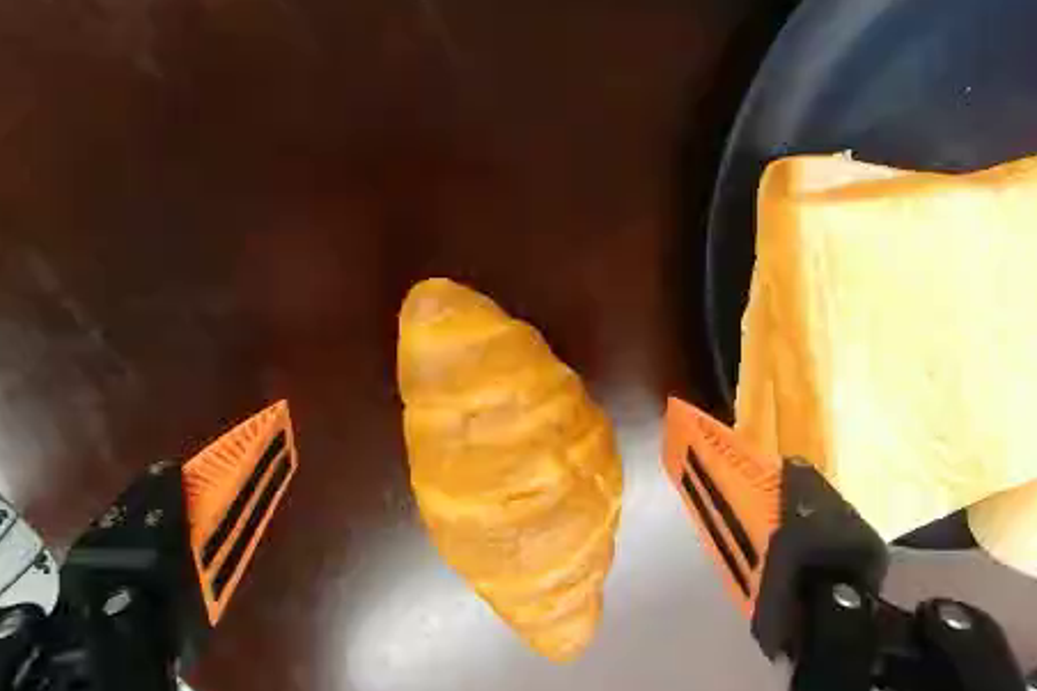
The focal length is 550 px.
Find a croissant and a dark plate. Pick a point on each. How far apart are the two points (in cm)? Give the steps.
Croissant: at (510, 469), depth ≈ 15.8 cm
Dark plate: at (822, 63), depth ≈ 17.7 cm
Gap across the image ≈ 16.3 cm
Depth gap = 17.7 - 15.8 = 1.9 cm
Straight-line distance = √(gap across the image² + depth gap²) = √(16.3² + 1.9²) = 16.4 cm
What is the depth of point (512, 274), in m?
0.191
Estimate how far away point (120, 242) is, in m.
0.171
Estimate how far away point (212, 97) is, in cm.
16.6
